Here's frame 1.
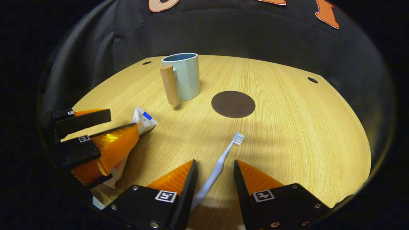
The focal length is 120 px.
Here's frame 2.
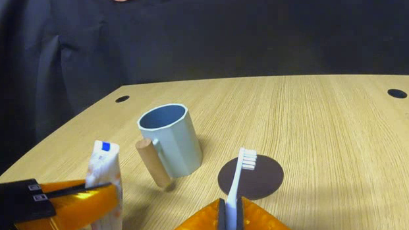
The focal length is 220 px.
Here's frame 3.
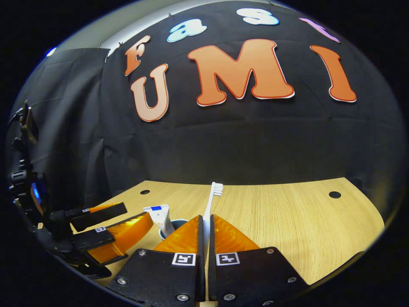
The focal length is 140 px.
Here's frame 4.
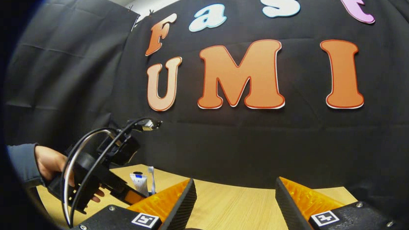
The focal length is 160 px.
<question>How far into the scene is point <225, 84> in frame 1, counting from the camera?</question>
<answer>about 30.1 cm</answer>
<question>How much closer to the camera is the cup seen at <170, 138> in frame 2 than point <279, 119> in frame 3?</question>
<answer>11.9 cm</answer>
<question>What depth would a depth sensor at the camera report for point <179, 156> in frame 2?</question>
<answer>about 28.6 cm</answer>
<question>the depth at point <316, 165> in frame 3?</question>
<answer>about 37.5 cm</answer>
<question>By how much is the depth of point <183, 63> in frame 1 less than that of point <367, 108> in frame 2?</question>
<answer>12.9 cm</answer>
